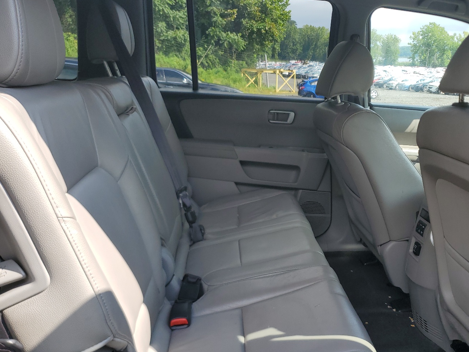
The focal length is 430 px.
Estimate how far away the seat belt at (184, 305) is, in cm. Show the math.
Endpoints: (197, 275), (176, 328)
Actual span ≈ 13.1 cm
Span in pixels = √((197 - 176)² + (328 - 275)²) = 57 px
Distance = focal length · actual span / span in pixels = 430 · 13.1 / 57 = 98.8 cm
